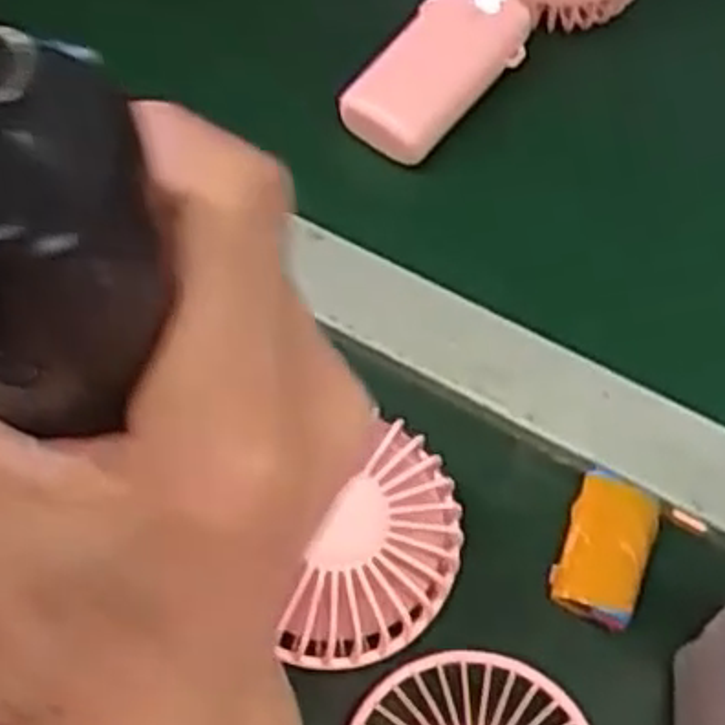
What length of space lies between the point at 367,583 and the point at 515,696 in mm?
76

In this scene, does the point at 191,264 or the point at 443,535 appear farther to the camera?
the point at 443,535

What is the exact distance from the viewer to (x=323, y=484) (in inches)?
7.67

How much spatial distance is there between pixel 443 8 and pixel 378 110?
6.0 centimetres

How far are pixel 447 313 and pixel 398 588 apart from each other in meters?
0.139

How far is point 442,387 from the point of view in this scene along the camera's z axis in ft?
1.499

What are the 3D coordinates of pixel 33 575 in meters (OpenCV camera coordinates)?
(-0.057, 0.037, 0.194)

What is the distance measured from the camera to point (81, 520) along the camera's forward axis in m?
0.189

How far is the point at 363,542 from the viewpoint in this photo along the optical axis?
36.3 centimetres

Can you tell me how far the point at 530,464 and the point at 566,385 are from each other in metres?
0.038

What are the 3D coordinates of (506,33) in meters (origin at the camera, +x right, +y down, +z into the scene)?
(0.064, -0.147, 0.520)

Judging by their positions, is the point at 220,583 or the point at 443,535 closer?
the point at 220,583

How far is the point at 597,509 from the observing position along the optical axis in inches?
16.84

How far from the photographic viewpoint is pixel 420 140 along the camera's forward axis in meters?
0.508

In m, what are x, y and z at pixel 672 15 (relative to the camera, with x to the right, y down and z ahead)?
(0.145, -0.162, 0.548)

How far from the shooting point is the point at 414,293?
475 millimetres

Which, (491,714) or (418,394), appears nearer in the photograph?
(491,714)

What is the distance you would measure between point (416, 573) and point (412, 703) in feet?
0.179

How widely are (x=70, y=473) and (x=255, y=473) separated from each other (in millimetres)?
32

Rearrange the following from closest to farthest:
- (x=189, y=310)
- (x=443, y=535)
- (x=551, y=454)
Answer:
(x=189, y=310) < (x=443, y=535) < (x=551, y=454)

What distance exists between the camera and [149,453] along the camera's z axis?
0.591ft

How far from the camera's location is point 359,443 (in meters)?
0.201

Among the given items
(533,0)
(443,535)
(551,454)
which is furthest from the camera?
(533,0)
